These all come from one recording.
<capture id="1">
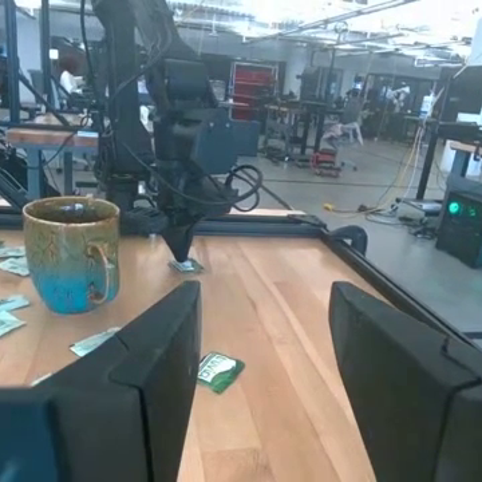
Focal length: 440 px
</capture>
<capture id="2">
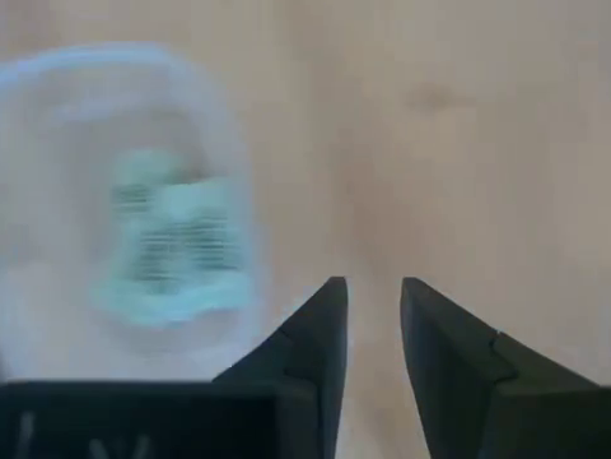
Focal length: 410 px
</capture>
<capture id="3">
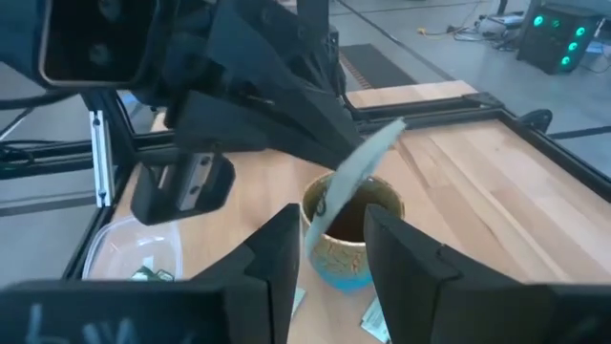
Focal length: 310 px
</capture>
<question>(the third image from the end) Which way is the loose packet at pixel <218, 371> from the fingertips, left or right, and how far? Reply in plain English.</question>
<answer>I'd say 1.5 centimeters left.</answer>
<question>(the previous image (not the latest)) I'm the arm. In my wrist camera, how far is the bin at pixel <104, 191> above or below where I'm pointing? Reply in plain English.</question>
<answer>Target offset 0.5 centimeters up.</answer>
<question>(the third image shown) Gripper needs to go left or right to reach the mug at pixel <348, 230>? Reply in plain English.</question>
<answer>Easy: right.</answer>
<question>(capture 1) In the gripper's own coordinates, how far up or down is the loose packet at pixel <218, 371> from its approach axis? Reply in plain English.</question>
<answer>19.9 centimeters down in the wrist view.</answer>
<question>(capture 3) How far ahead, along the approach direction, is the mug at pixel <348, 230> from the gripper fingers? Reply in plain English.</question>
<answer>About 20.6 centimeters.</answer>
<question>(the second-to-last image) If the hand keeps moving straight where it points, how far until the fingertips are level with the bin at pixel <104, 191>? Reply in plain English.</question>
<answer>I'd say 8.6 centimeters.</answer>
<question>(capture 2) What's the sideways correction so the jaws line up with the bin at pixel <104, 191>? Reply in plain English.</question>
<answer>Something like 11.5 centimeters left.</answer>
